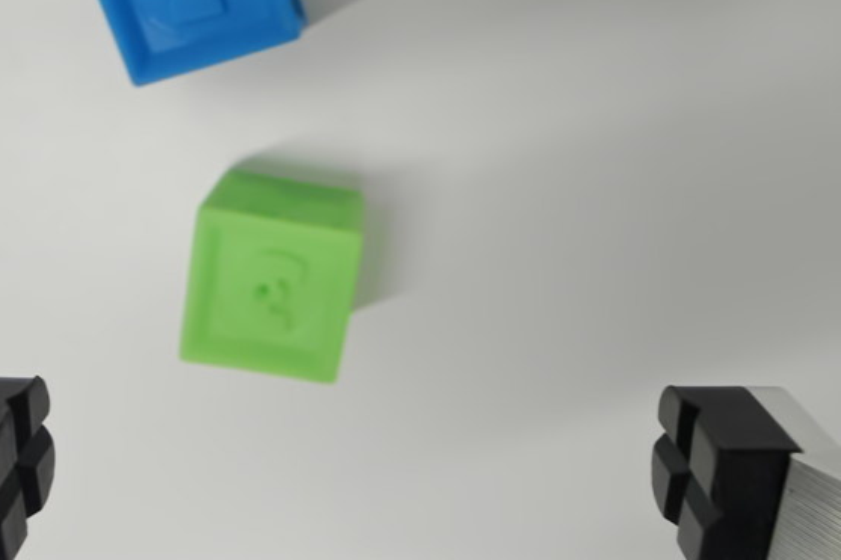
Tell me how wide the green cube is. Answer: about 5.3 centimeters
